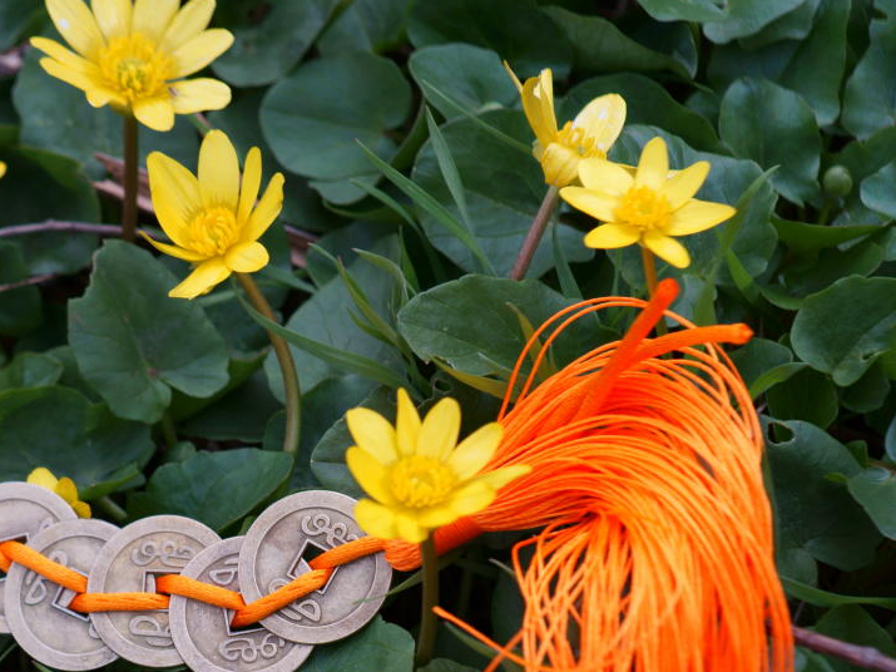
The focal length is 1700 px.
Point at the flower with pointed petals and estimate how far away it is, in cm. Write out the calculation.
Position in the image: (645, 203)
Endpoints: (562, 191), (731, 216)
Span in the image = √((731 - 562)² + (216 - 191)²) = 171 px
Real span ≈ 2.7 cm
Distance = focal length · real span / span in the image = 1700 · 2.7 / 171 = 26.8 cm
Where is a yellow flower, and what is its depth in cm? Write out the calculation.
Position in the image: (421, 468)
Endpoints: (351, 472), (528, 465)
Span in the image = √((528 - 351)² + (472 - 465)²) = 177 px
Real span ≈ 2.6 cm
Distance = focal length · real span / span in the image = 1700 · 2.6 / 177 = 25.0 cm
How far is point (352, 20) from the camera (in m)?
0.354
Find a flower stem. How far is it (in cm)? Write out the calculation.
Position in the image: (283, 364)
Endpoints: (251, 275), (296, 451)
Span in the image = √((296 - 251)² + (451 - 275)²) = 182 px
Real span ≈ 3.3 cm
Distance = focal length · real span / span in the image = 1700 · 3.3 / 182 = 30.8 cm
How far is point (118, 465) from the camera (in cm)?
32.0
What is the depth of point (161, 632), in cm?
28.8
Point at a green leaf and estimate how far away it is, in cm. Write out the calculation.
Position in the image: (485, 324)
Endpoints: (400, 325), (593, 322)
Span in the image = √((593 - 400)² + (325 - 322)²) = 193 px
Real span ≈ 3.3 cm
Distance = focal length · real span / span in the image = 1700 · 3.3 / 193 = 29.1 cm
